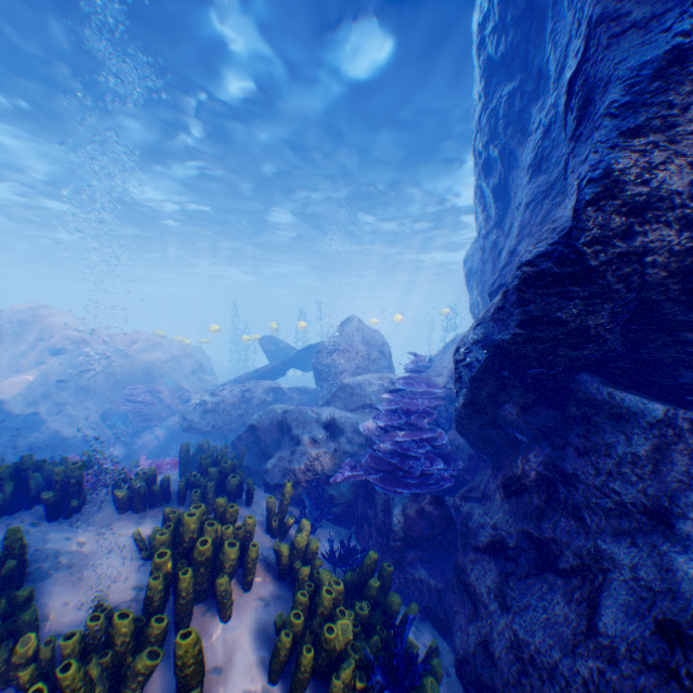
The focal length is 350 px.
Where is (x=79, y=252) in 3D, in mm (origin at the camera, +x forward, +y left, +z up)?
(36531, 28140, 9875)

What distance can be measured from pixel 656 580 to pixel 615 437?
1.17 metres

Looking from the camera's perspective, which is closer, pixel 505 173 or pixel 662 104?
pixel 662 104

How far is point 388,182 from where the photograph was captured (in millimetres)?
18297

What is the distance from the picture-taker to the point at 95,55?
1069 centimetres

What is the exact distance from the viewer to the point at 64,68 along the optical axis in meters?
11.3

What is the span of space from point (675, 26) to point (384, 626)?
5.56 metres

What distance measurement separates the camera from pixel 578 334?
3.18m

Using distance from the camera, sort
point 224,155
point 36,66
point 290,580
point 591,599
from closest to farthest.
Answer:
point 591,599 → point 290,580 → point 36,66 → point 224,155

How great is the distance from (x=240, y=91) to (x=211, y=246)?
21953 mm

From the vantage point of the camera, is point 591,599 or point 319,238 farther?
point 319,238

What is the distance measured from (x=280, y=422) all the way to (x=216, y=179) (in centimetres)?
1674

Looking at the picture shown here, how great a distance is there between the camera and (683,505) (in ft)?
8.87

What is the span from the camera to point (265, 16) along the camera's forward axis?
920 centimetres

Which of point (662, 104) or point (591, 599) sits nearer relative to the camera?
point (662, 104)

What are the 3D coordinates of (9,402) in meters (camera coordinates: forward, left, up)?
(11.92, 11.61, -1.92)

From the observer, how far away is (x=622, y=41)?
2729 mm

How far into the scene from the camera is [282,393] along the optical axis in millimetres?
12906

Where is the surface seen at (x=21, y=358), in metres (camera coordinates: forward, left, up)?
(15.52, 14.58, -0.56)

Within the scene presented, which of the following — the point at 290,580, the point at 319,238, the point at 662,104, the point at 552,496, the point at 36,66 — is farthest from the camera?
the point at 319,238

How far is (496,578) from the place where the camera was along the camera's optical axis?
11.8ft

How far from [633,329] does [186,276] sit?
172ft

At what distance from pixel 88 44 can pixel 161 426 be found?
1201 centimetres
